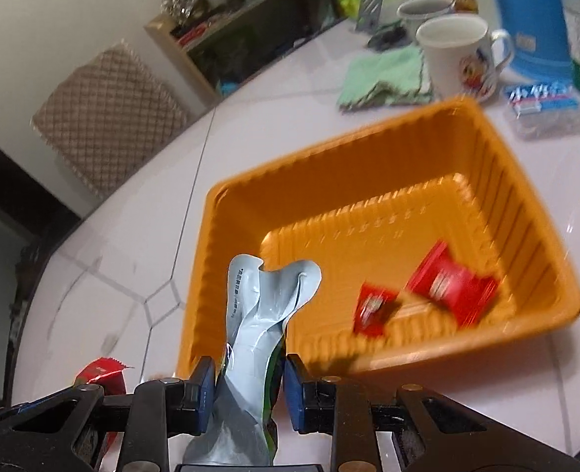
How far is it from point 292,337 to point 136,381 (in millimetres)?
186

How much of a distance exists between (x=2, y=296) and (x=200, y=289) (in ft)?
8.926

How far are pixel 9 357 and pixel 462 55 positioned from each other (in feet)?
8.599

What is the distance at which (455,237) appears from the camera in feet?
0.939

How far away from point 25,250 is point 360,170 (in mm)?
3251

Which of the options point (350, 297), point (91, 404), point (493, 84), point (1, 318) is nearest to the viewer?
point (91, 404)

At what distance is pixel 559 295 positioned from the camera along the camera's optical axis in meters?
0.165

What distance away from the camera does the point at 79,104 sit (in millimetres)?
1023

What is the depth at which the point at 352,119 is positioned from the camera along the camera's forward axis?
0.448 meters

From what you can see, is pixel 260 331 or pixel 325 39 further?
pixel 325 39

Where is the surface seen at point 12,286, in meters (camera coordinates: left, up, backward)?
(2.127, -0.342, -2.242)

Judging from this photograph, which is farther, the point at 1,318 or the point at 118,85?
the point at 1,318

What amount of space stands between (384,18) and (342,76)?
0.124 meters

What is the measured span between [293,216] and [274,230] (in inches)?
1.03

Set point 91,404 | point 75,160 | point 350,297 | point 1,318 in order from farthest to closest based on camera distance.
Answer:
point 1,318 → point 75,160 → point 350,297 → point 91,404

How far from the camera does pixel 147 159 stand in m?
0.668

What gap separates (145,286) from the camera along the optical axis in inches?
17.11

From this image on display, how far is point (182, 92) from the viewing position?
54.03 inches

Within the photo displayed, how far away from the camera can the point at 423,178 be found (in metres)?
0.330

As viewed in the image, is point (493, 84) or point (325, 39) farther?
point (325, 39)

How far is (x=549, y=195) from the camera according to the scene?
266 millimetres

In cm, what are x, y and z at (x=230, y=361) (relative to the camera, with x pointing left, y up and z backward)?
(2.1, -4.5, -12.5)

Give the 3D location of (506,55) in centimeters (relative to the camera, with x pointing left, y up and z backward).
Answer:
(-25.2, 21.1, -33.4)
